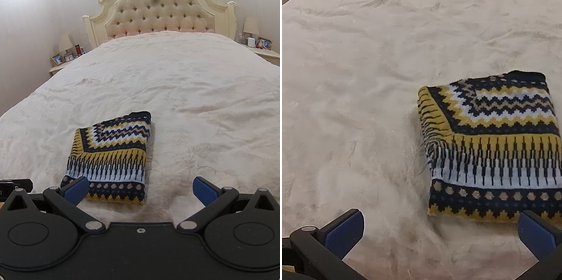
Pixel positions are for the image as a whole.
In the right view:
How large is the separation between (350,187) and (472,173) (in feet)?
0.560

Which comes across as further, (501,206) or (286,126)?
(286,126)

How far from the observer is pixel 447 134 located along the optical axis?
0.370 metres

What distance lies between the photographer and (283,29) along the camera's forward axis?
604 millimetres

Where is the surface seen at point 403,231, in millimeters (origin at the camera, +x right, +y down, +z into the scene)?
(-24, 112, 314)

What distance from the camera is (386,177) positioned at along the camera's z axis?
0.365 m

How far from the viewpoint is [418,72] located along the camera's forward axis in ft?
1.561

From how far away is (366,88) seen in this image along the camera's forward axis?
1.527ft

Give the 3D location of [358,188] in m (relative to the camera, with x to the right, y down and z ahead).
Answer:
(-0.091, 0.068, 0.360)

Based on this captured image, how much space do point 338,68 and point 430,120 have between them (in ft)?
0.801

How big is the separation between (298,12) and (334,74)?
0.351 m

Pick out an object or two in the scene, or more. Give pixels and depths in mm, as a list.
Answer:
- folded knit scarf [494,147]: 349 mm
- bedspread [337,75]: 493 mm

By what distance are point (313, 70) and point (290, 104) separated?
0.303 feet

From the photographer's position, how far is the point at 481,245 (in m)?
0.295

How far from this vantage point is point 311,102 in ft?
1.508

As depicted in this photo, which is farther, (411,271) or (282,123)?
(282,123)

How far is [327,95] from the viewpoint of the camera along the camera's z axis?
0.467 m

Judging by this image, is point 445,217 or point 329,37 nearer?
point 445,217
